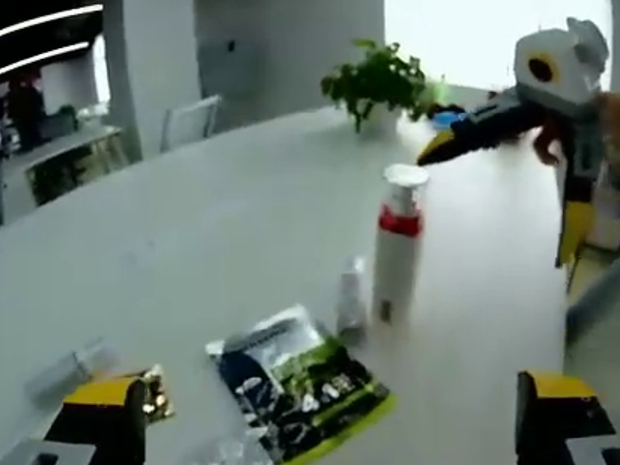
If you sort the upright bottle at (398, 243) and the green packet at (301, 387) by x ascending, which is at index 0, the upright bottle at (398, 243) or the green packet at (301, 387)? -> The green packet.
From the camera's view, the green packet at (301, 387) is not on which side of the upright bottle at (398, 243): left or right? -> Right.
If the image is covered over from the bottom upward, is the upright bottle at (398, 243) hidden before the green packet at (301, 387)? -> No.
